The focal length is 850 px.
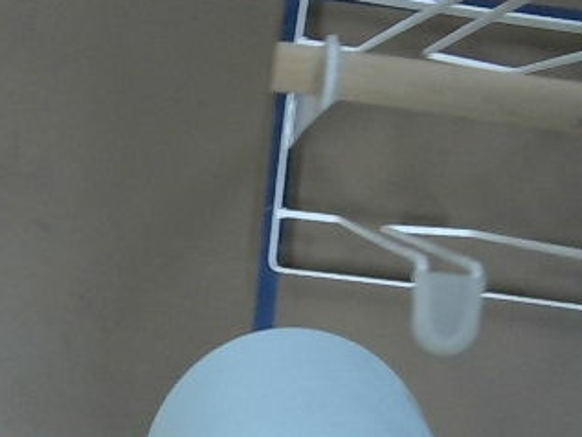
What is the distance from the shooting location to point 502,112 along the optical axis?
231 mm

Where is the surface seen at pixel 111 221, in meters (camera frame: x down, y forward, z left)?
(0.001, 0.398, 0.085)

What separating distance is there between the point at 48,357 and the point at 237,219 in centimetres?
11.2

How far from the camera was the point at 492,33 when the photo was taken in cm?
40.4

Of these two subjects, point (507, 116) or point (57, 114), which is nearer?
point (507, 116)

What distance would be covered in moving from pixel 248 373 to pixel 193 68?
0.844 feet

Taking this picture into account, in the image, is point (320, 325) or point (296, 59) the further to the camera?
point (320, 325)

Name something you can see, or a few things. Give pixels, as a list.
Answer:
- white wire drying rack (447, 309)

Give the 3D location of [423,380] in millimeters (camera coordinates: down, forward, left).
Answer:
(78, 405, -63)

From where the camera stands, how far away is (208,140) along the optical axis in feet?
1.31

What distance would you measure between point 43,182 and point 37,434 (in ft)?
0.40

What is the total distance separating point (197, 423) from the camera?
0.15 metres

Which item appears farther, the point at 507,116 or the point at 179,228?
the point at 179,228

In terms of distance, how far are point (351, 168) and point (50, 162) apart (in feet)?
0.46

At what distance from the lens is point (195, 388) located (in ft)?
0.56

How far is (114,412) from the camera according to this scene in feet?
1.31

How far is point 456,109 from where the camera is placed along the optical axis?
231mm

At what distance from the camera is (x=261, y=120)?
1.315ft
